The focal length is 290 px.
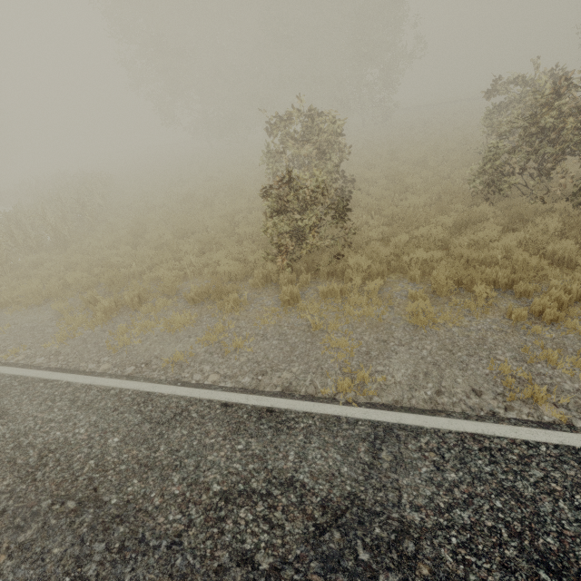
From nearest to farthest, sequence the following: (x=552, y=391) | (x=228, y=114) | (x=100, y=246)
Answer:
(x=552, y=391)
(x=100, y=246)
(x=228, y=114)

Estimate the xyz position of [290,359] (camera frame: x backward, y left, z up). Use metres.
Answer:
(-5.01, 0.01, -1.20)

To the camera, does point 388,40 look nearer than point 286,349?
No

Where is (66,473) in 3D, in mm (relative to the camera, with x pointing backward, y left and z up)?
(-3656, 2816, -2302)

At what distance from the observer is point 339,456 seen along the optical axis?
3365mm

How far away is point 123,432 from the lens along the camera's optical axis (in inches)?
160

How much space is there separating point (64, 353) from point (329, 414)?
575cm

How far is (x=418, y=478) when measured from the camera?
9.99 feet

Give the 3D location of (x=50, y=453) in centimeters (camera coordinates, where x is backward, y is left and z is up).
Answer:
(-394, 326, -221)

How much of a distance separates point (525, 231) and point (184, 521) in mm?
9260

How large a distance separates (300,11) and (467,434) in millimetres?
33237

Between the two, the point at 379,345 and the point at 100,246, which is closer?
the point at 379,345

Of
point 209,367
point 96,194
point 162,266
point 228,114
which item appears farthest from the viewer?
point 228,114

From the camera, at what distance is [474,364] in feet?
14.3

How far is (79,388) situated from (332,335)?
14.7ft

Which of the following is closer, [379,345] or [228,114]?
[379,345]

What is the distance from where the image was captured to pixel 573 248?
20.0 ft

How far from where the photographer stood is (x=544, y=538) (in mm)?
2510

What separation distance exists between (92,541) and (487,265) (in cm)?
816

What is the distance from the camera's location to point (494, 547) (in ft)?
8.22

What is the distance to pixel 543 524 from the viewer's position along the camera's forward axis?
259 cm

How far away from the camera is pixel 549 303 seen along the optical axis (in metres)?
4.86

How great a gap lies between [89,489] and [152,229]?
1058cm
